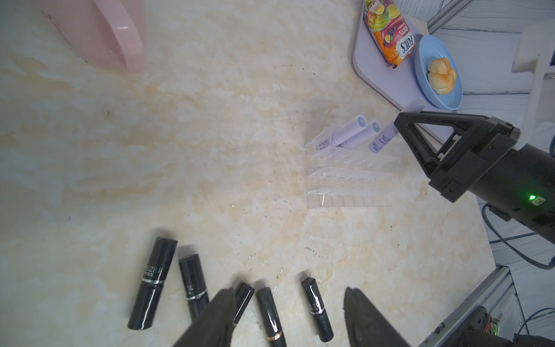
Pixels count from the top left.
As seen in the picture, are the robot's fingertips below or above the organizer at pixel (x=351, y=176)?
below

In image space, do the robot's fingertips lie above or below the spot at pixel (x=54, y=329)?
above

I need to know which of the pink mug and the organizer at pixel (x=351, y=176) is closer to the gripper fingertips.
pink mug

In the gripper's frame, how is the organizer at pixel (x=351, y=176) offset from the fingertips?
right by 4.7 inches, then down by 2.2 inches, then forward by 9.7 inches

